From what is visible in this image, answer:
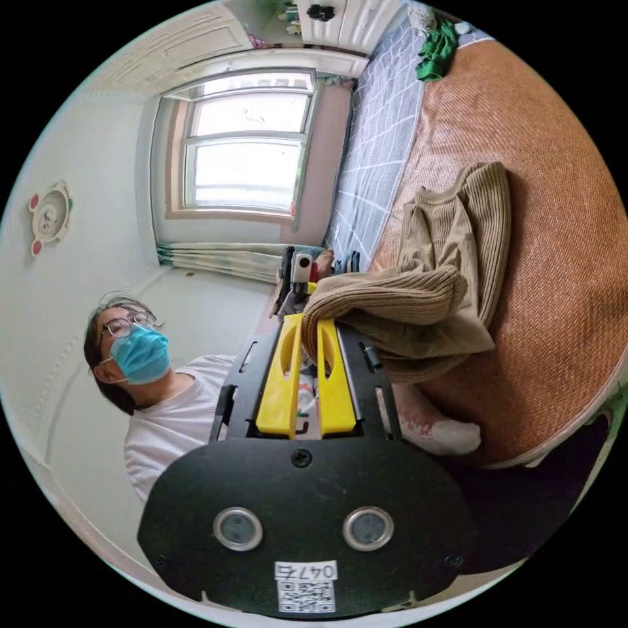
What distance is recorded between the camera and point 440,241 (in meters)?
0.276

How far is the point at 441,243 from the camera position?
0.899ft

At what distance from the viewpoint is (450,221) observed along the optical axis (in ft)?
0.815

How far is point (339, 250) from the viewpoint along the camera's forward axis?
129.2 cm

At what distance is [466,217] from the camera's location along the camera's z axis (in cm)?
20.6
